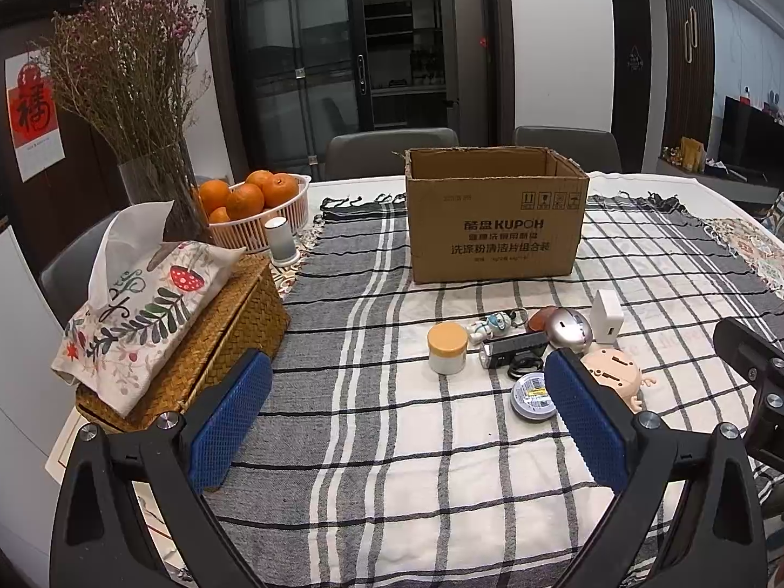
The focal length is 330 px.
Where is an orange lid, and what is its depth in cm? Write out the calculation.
Location: (448, 338)
Edge pixels: (427, 339), (467, 339)
Size in the image = 467 − 427 = 40 px
Physical size ≈ 3.8 cm
Depth = focal length × physical size / size in the image = 330 × 3.8 / 40 = 31.4 cm
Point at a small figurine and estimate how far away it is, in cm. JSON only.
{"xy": [610, 367], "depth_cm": 26.0}
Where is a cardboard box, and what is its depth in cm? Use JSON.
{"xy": [487, 212], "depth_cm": 38.7}
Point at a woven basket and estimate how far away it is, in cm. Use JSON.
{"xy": [248, 314], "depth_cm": 30.2}
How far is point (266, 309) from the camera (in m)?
0.342
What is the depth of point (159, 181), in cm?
36.0
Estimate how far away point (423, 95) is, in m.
3.227
